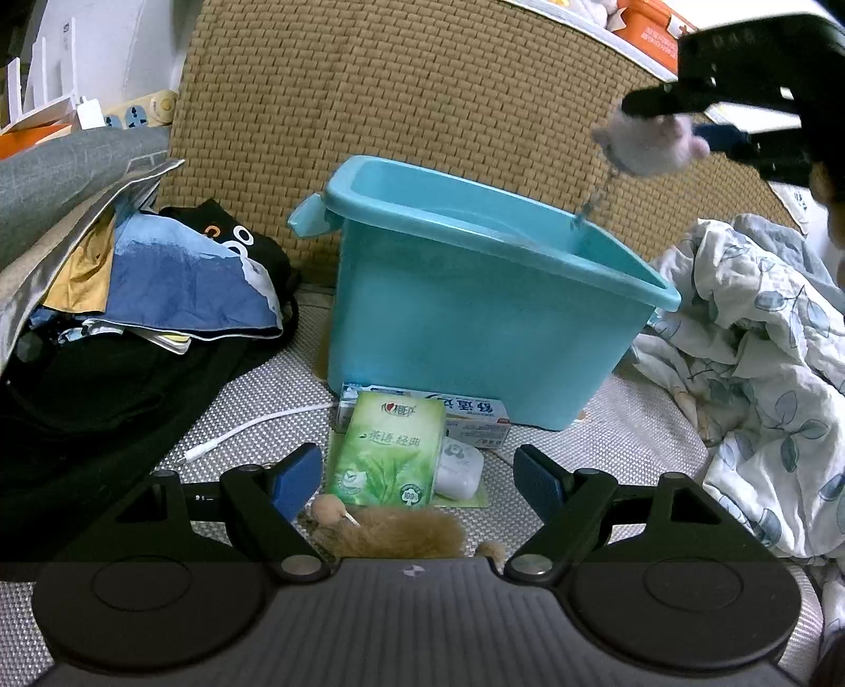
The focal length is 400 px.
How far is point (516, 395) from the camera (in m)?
0.298
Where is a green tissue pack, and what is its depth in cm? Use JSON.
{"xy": [388, 447], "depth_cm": 21.2}
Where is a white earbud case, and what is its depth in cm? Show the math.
Position in the image: (460, 468)
Opposite edges: (453, 500), (465, 443)
Span in the image = sqrt((465 - 453)**2 + (500 - 443)**2) = 58 px
Real span ~ 3.7 cm
Depth = focal length * real span / span in the image = 400 * 3.7 / 58 = 25.5 cm
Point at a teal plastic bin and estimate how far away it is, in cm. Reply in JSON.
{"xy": [476, 328], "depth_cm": 25.7}
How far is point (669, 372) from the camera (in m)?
0.390
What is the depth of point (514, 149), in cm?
42.4
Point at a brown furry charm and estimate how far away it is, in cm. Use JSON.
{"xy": [391, 534], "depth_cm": 16.0}
